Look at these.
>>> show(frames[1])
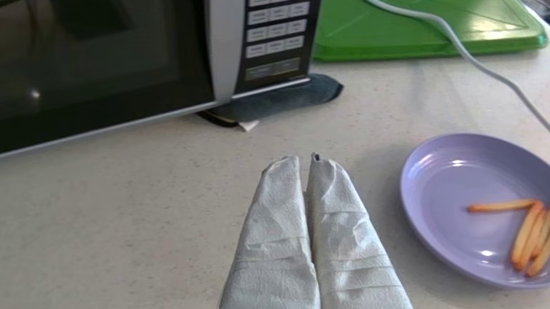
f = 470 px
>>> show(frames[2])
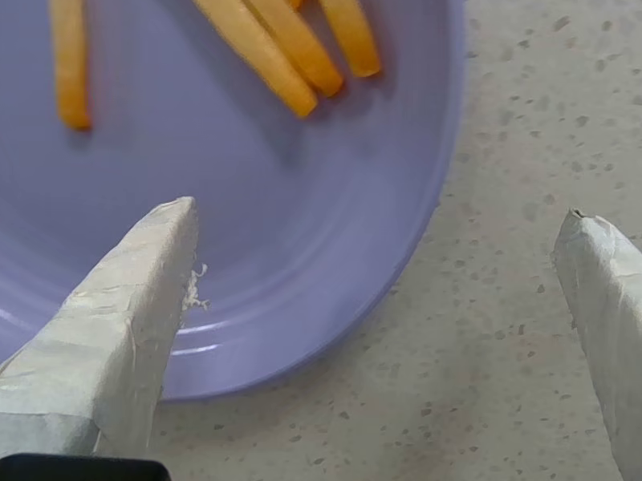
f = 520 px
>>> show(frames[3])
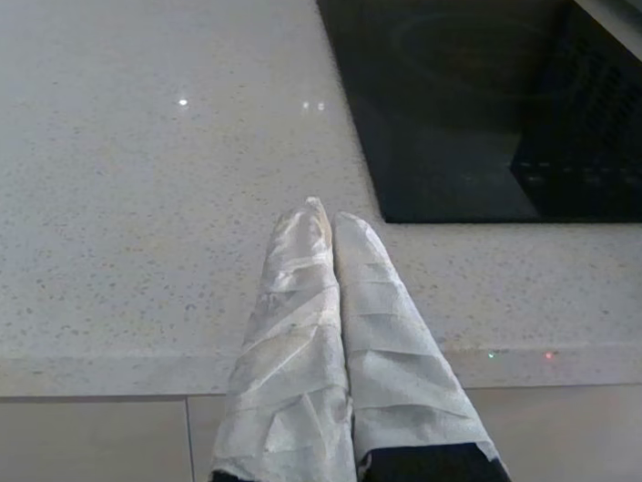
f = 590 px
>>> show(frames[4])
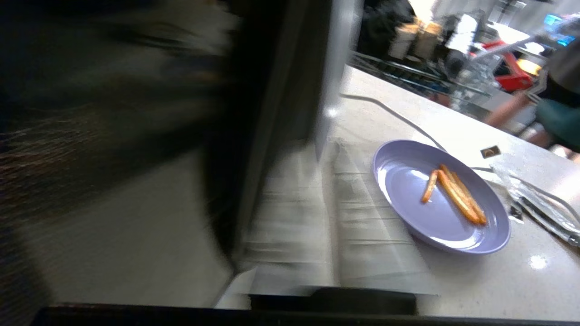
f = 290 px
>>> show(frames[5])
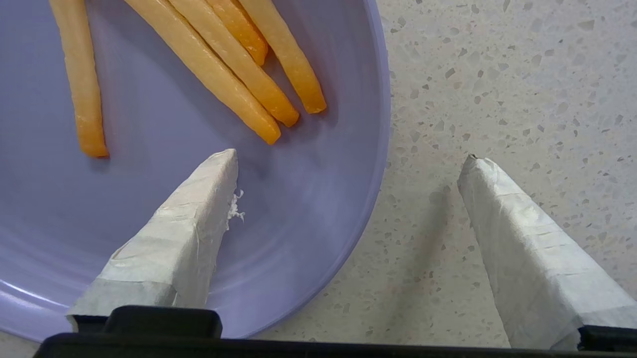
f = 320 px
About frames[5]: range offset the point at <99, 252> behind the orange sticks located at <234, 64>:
0.04m.
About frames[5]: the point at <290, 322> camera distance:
0.17m.
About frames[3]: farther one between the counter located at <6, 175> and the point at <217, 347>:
The counter located at <6, 175>.
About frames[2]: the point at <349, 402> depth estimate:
0.19m.
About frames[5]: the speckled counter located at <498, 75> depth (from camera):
0.12m.
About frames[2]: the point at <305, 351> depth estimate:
0.15m.
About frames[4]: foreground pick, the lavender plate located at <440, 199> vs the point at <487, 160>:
The lavender plate located at <440, 199>.
